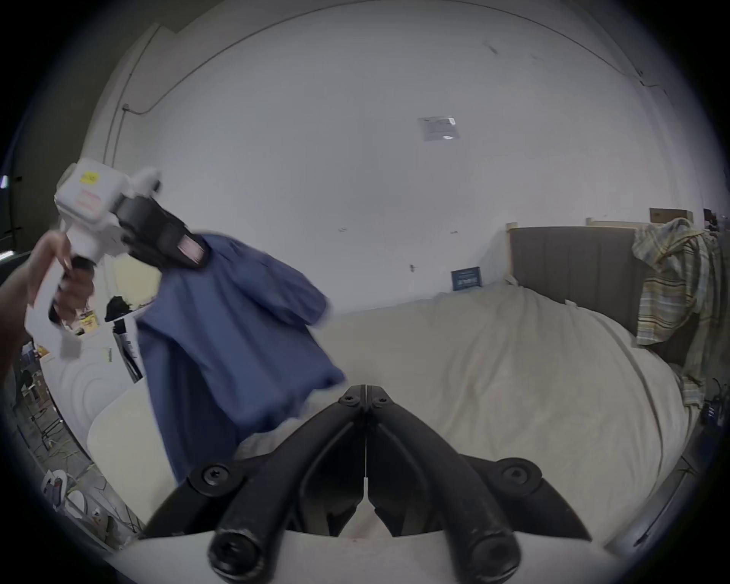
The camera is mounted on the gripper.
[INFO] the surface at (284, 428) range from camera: 406 mm
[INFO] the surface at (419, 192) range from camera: 1089 mm
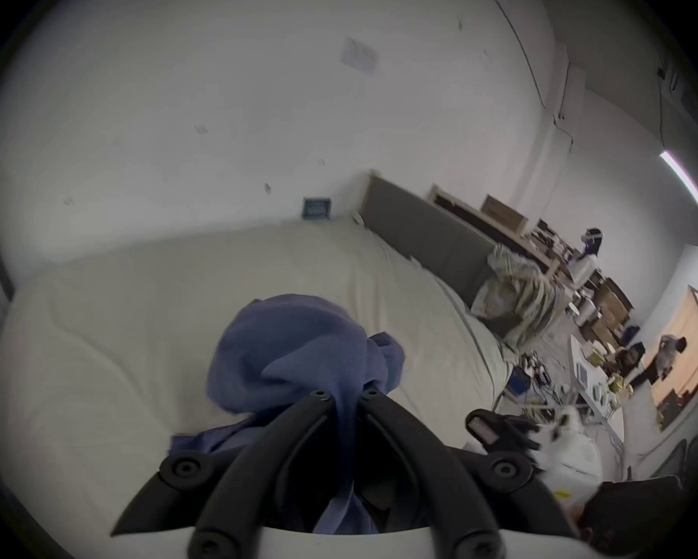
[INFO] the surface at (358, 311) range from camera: 702 mm
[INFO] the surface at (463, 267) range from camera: 859 mm
